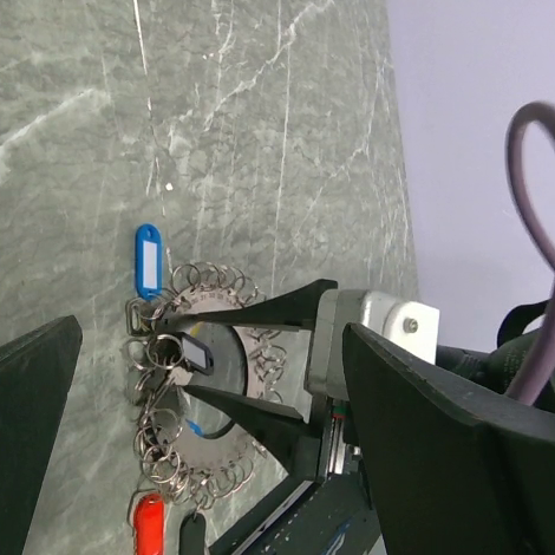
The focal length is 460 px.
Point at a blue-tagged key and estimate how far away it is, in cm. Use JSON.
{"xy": [148, 235], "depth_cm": 29.8}
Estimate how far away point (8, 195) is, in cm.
22.9
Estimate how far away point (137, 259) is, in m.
0.291
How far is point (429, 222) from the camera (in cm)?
82.1
